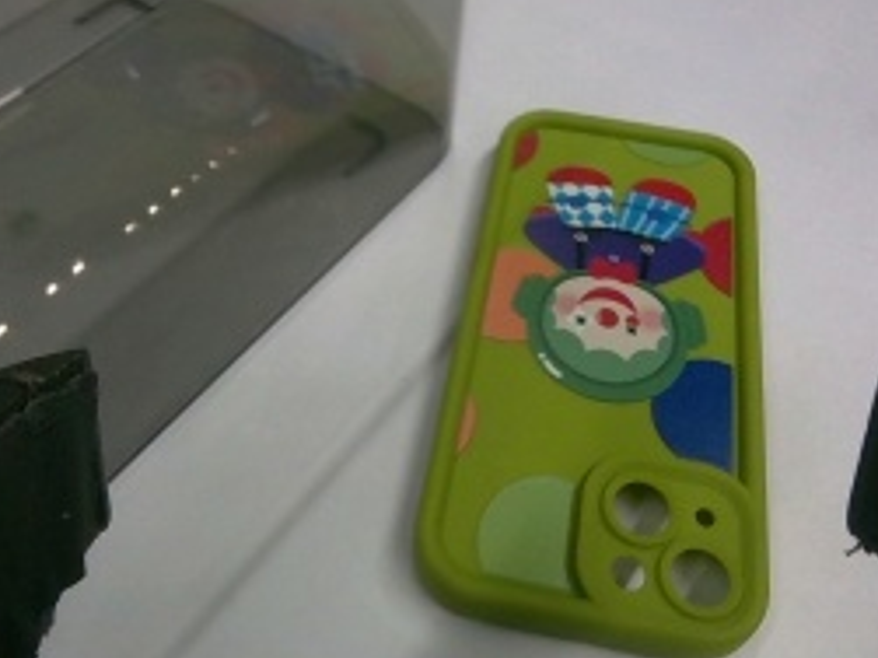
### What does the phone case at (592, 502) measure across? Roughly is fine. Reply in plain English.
Just about 7 centimetres.

